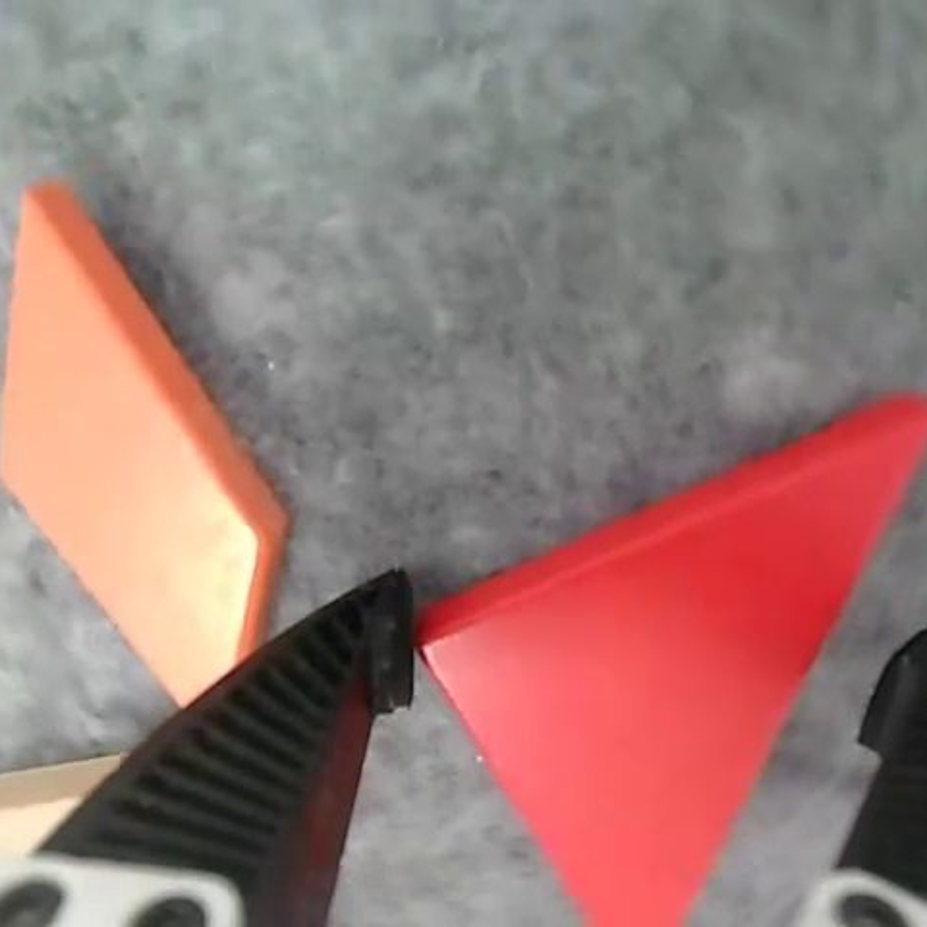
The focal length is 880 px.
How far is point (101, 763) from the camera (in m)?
0.13
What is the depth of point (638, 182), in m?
0.10
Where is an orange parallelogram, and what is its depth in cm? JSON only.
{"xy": [130, 464], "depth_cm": 10.5}
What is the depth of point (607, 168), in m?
0.10
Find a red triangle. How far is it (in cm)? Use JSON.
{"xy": [692, 580], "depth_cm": 11.2}
